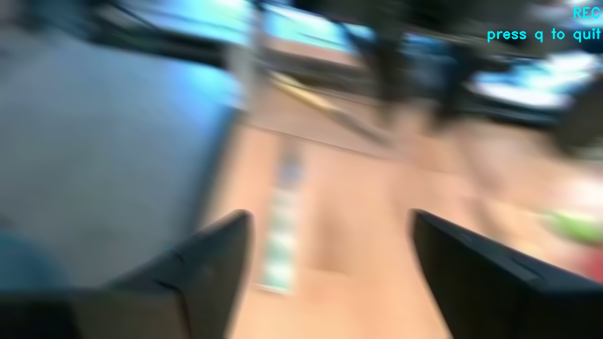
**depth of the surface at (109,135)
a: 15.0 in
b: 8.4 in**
a

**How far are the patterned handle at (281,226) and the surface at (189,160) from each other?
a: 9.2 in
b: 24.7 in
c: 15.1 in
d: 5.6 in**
d

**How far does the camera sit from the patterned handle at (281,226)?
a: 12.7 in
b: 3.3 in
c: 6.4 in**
a

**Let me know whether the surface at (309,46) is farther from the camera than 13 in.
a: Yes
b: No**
a

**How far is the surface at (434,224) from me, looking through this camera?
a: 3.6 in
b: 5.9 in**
a

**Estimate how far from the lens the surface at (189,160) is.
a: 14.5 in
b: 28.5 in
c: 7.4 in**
a

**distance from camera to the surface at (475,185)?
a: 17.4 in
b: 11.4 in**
a

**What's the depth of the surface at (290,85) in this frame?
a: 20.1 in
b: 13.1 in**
a

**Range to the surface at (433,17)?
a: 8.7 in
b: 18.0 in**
a

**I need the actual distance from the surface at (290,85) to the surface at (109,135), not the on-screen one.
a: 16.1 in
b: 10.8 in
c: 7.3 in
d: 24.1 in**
b

